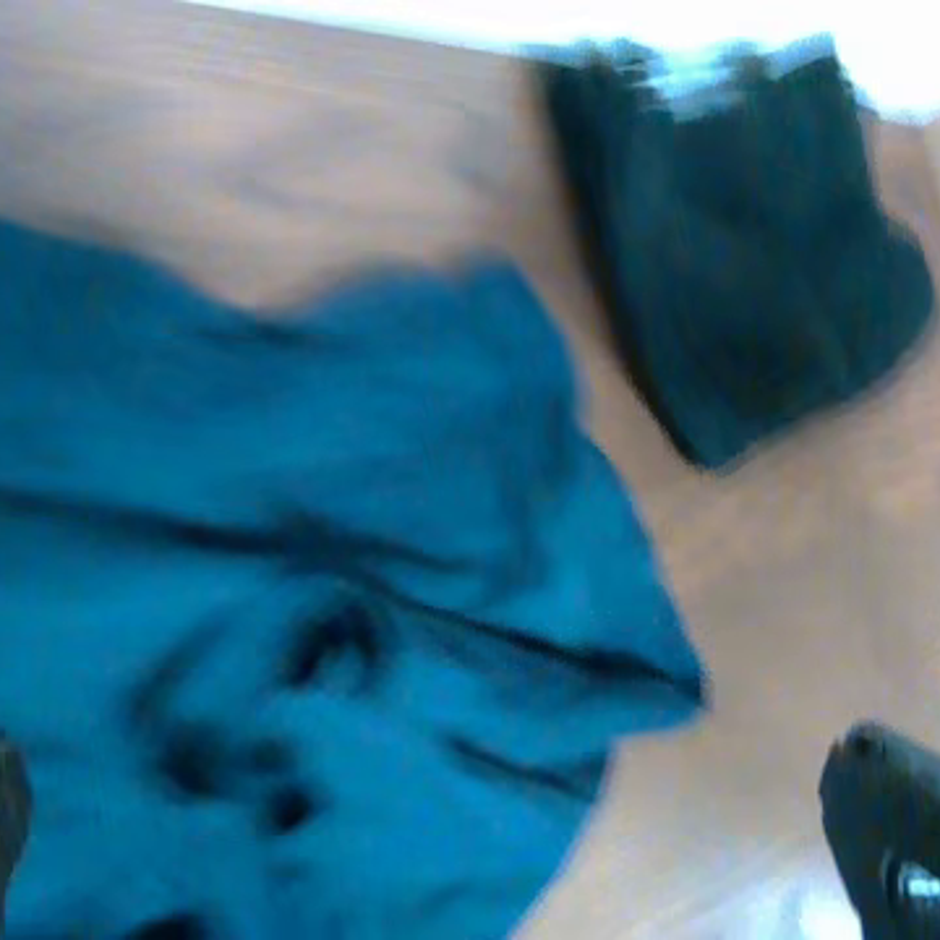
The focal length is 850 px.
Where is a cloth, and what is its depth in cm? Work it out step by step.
Position in the image: (763, 275)
Opposite edges: (671, 72), (818, 412)
Apparent span = √((818 − 671)² + (412 − 72)²) = 370 px
True span ≈ 22.9 cm
Depth = focal length × true span ÷ apparent span = 850 × 22.9 ÷ 370 = 52.6 cm
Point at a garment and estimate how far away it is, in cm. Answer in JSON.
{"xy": [129, 523], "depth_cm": 33.1}
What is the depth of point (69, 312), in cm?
33.7
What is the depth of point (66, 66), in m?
0.36
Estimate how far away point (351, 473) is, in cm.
38.4
